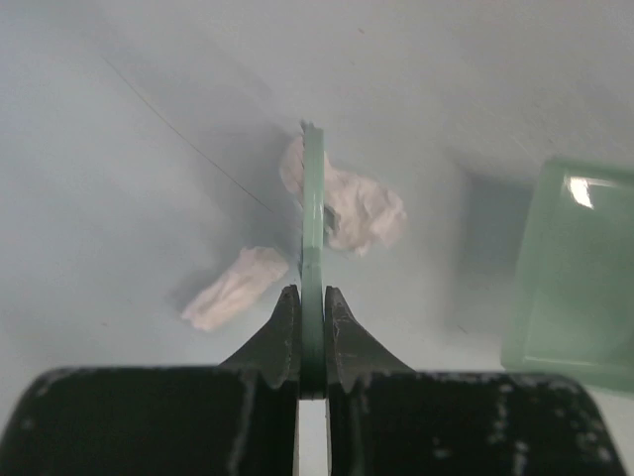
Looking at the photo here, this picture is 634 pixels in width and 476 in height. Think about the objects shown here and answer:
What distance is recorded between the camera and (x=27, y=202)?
32.9cm

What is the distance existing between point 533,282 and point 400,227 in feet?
0.388

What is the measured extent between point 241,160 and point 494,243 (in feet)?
0.709

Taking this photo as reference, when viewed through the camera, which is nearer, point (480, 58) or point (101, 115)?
point (480, 58)

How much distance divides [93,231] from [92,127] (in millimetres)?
86

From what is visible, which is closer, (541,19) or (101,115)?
(541,19)

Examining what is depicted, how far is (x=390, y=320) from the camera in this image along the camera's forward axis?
1.069ft

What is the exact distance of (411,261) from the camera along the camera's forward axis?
1.045ft

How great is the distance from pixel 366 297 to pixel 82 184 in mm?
255

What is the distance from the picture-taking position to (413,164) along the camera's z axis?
30.8 cm

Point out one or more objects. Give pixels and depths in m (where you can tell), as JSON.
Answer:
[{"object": "dustpan", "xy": [580, 268], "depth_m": 0.316}, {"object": "blade", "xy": [313, 197]}]

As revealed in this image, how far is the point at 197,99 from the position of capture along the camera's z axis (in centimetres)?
31.2

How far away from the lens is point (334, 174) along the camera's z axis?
30.5 centimetres

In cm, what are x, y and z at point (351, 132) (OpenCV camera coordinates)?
(2.6, -8.5, 30.8)

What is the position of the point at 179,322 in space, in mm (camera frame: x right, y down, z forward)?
(-120, 72, 336)

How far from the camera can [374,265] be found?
0.321m

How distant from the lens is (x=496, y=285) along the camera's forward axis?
0.317 metres
